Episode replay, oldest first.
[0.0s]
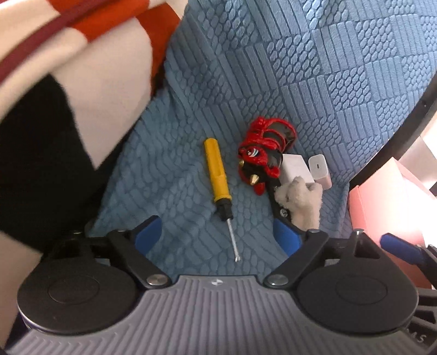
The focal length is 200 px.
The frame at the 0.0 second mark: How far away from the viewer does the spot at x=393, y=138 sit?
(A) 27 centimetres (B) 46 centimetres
A
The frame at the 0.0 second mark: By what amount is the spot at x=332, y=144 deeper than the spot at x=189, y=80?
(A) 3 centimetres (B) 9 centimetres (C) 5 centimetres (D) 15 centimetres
C
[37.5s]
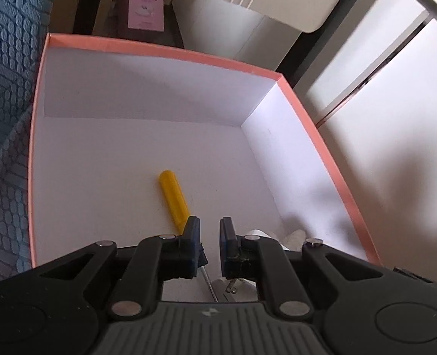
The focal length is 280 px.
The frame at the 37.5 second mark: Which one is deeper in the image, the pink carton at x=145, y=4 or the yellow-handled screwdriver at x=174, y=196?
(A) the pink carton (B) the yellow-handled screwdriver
A
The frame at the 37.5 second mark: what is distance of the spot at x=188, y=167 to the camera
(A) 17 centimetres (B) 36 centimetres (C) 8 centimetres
B
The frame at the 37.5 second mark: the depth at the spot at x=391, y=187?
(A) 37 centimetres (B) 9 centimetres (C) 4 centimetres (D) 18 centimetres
A
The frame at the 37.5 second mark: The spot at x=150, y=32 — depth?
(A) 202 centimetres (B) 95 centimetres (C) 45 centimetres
B
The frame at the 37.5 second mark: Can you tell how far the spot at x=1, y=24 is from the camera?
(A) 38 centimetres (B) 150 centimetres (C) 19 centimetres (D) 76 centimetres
C
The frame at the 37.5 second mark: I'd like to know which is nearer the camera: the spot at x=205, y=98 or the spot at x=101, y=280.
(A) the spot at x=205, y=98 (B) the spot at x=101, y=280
B
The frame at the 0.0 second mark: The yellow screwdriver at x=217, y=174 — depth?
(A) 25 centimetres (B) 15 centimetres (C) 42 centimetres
A
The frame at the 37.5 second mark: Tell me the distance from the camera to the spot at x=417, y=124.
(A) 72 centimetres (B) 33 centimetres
B
